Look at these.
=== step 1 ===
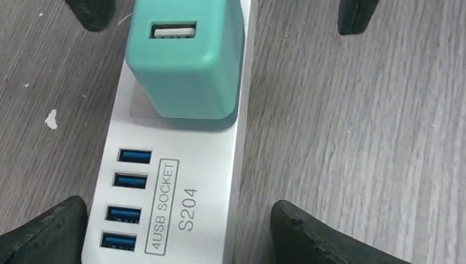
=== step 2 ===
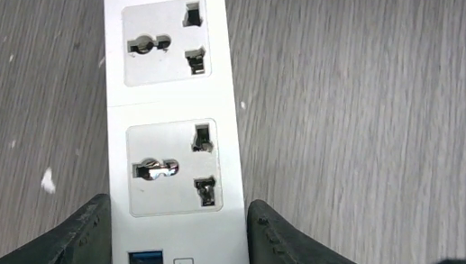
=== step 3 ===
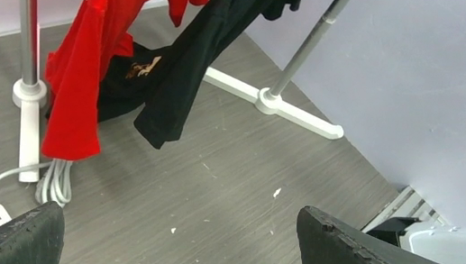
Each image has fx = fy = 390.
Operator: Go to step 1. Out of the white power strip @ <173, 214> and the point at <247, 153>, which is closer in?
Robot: the white power strip @ <173, 214>
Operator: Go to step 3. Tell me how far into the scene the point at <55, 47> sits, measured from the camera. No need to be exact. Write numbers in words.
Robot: seven hundred seventy-four millimetres
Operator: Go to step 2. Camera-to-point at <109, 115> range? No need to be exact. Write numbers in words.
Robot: one hundred forty-five millimetres
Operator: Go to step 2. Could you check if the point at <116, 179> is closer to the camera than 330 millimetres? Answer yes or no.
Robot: yes
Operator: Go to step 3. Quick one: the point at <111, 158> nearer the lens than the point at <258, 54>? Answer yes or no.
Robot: yes
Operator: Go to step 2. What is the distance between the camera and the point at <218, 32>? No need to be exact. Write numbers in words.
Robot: one hundred fifty-one millimetres
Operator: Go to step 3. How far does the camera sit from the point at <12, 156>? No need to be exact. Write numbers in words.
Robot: five hundred eighty-six millimetres
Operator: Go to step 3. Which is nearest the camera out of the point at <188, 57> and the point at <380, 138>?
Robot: the point at <188, 57>
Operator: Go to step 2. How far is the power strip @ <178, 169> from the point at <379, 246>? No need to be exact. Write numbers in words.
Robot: eighty-seven millimetres
